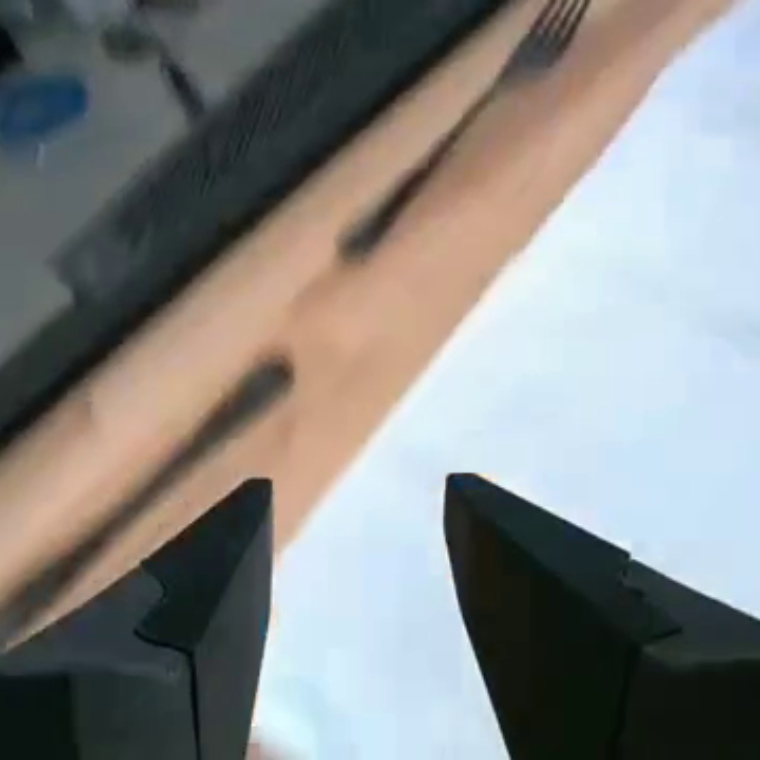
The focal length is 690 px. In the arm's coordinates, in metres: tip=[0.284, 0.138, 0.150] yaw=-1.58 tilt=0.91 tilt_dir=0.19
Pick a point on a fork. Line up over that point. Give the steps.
Fork: pixel (543, 43)
Going straight down, the gripper lands at: (441, 665)
Offset right in the picture ≈ 0.091 m
Offset up in the picture ≈ 0.319 m
Picture right, in the arm's axes = (cos(yaw), sin(yaw)) = (cos(-1.58), sin(-1.58)) = (-0.009, -1.000)
Picture up, in the arm's axes = (-sin(yaw), cos(yaw)) = (1.000, -0.009)
Move = offset right × picture right + offset up × picture up = 0.091 × (-0.009, -1.000) + 0.319 × (1.000, -0.009) = (0.318, -0.094) m
New position = tip + move = (0.284, 0.138) + (0.318, -0.094) = (0.602, 0.044) m
Distance to move = √(0.318² + (-0.094)²) = 0.332 m
Lined up before moving (within 0.02 m)? 0.332 ≥ 0.02, so no
